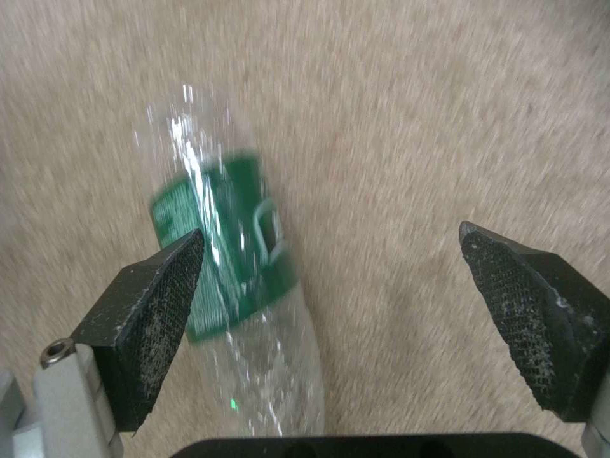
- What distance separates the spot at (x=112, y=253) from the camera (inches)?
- It's roughly 8.0 inches from the lens.
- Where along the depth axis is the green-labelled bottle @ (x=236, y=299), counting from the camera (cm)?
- 16.1 centimetres.
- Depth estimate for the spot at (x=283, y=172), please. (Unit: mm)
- Approximately 201 millimetres.
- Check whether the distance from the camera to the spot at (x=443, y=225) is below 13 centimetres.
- no
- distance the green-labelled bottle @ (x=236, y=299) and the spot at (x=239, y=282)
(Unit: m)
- About 0.007 metres apart.
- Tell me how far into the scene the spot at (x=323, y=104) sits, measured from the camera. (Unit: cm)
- About 20.0 centimetres.
